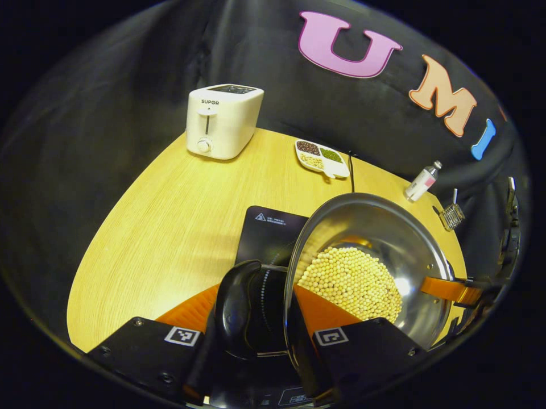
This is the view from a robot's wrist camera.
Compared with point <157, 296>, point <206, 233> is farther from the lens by 8.7 centimetres.
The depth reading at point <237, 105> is 27.3 centimetres.
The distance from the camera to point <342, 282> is 18.1 centimetres.
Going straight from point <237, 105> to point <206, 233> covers 25.1 centimetres.
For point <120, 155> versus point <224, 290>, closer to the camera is point <224, 290>.
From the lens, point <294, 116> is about 56.4 centimetres away.
